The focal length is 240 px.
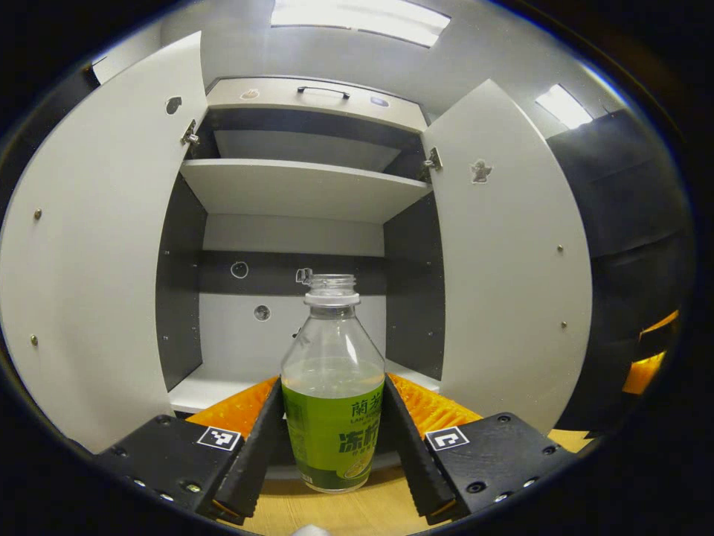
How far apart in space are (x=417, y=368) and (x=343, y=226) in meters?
0.425

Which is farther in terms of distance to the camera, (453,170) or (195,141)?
(453,170)

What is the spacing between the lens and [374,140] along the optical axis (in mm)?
471

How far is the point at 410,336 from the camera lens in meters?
0.493

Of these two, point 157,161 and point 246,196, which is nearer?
point 157,161

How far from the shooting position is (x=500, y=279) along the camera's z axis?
0.280 m

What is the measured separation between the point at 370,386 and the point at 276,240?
0.494m

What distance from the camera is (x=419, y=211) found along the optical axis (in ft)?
1.599

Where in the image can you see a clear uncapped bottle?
[332, 432]

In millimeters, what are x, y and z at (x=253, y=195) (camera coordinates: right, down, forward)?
(-208, -169, 429)

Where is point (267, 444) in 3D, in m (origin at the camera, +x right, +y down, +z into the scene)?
(-0.040, 0.096, 0.077)

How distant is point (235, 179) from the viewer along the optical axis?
35.7cm

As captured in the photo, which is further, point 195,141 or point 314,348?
point 195,141

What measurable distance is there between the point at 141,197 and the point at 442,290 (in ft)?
1.560

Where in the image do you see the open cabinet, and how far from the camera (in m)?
[299, 186], 0.414 m

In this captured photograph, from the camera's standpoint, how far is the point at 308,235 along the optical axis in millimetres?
566

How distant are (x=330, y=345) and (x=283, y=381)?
0.036 metres

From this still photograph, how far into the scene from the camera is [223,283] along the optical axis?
47.5cm

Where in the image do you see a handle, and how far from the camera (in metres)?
(320, 91), 0.359 metres

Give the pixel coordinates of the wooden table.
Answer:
(336, 514)

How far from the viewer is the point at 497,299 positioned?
280 mm
